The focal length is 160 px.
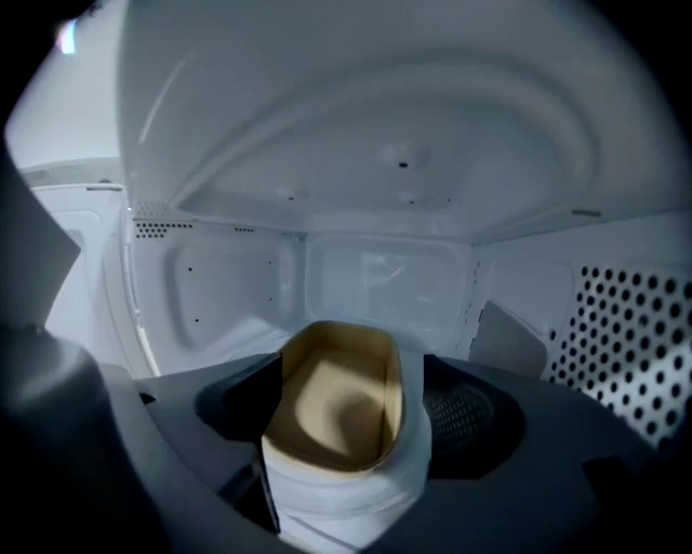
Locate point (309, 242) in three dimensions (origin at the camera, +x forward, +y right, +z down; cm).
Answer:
(31.4, -7.4, -6.5)

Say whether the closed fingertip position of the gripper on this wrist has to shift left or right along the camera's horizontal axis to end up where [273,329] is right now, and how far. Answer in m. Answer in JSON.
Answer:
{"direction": "left", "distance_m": 0.122}

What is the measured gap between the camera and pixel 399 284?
0.831 feet

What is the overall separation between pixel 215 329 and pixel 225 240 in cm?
11.8

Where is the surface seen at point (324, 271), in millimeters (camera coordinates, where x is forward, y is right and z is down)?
(311, -43, -9)

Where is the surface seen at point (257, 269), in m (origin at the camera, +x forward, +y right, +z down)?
(0.238, -0.141, -0.009)

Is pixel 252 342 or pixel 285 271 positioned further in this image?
pixel 285 271

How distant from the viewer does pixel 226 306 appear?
193 millimetres

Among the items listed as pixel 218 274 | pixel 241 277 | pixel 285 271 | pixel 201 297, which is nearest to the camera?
pixel 201 297

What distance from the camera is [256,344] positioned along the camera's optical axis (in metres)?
0.216

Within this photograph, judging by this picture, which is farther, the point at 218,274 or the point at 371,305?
the point at 371,305

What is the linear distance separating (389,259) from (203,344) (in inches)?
11.44

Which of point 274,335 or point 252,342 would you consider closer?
point 252,342

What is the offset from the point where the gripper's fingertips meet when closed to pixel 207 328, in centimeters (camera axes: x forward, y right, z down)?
(5.9, -17.2, 1.4)

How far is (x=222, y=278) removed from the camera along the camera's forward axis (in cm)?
18.3

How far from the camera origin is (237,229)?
0.625ft

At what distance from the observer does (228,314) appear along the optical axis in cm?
19.7

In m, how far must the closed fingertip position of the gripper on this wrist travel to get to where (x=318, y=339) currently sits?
0.103

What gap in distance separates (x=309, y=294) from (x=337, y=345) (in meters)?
0.154

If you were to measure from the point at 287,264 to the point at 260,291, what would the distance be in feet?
0.232

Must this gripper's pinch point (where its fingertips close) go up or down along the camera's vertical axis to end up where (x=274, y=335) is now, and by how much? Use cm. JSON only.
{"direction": "down", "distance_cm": 4.7}

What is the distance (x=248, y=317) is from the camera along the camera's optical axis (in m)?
0.228

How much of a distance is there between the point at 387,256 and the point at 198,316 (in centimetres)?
27.7

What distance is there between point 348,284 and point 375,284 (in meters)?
0.050

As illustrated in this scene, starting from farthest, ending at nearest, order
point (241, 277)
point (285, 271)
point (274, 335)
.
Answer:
1. point (285, 271)
2. point (274, 335)
3. point (241, 277)

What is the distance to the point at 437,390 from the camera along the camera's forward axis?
2.44 inches

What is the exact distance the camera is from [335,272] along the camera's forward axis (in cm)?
30.1
